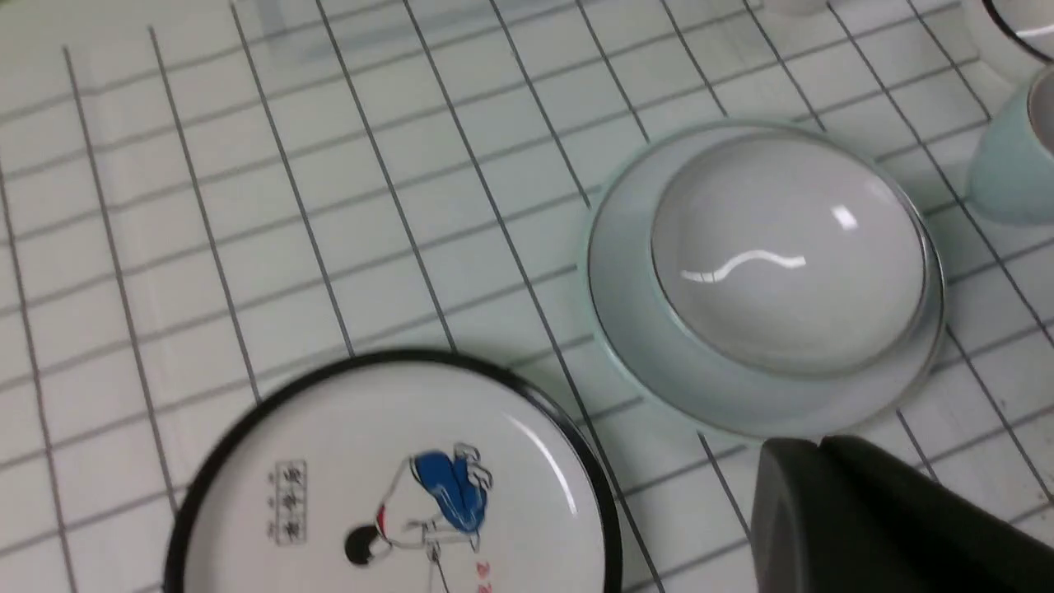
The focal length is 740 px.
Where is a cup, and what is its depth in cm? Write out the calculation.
Location: (1011, 170)
Edge pixels: (1011, 98), (1011, 223)
Span in the image = 223 - 98 = 125 px
Physical span ~ 6.9 cm
Distance from the camera = focal length * physical span / span in the image = 740 * 6.9 / 125 = 40.8 cm
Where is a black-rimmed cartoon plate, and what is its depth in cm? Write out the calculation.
Location: (404, 478)
Edge pixels: (199, 471), (601, 471)
Span in the image = 601 - 199 = 402 px
Physical span ~ 17.3 cm
Distance from the camera = focal length * physical span / span in the image = 740 * 17.3 / 402 = 31.8 cm
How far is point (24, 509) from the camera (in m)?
0.331
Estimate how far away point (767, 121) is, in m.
0.404
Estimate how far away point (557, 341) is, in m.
0.372
